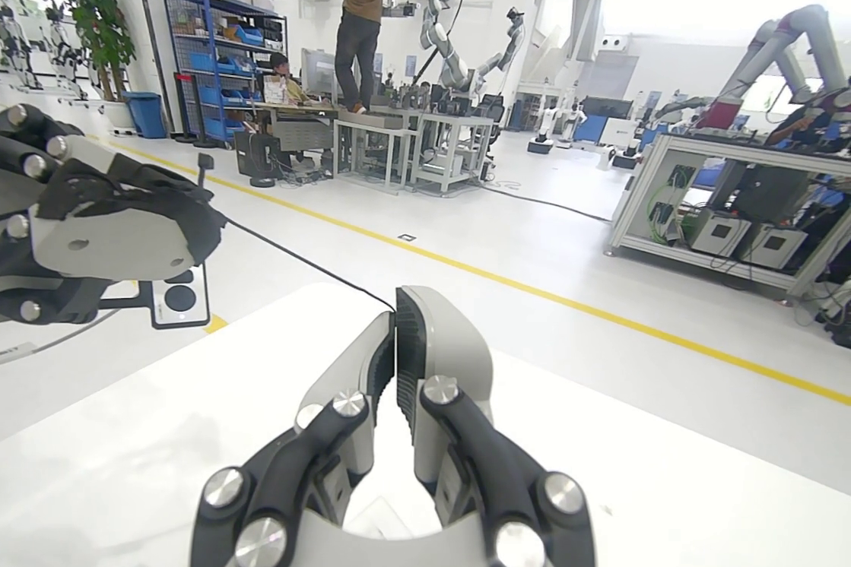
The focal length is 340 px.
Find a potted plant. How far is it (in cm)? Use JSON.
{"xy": [102, 29], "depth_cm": 386.9}
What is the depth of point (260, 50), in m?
4.201
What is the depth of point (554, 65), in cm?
557.0
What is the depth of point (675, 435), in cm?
43.1
